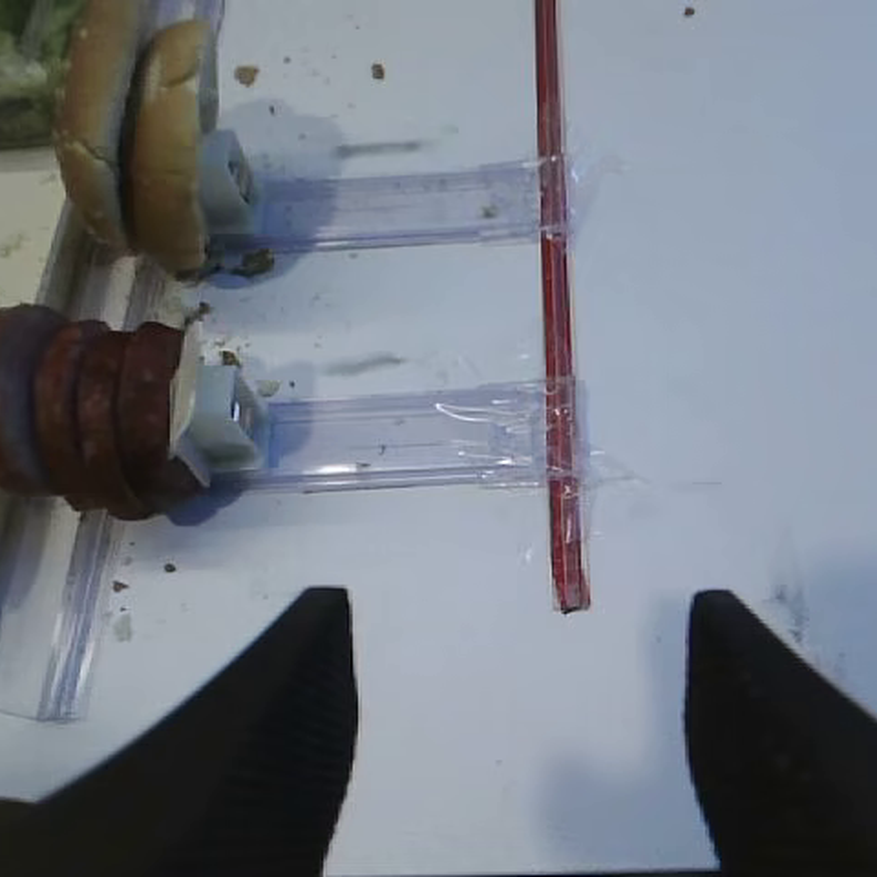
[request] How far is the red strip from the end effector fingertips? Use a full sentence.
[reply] Measured at the fingertips, my distance to the red strip is 18.8 cm.
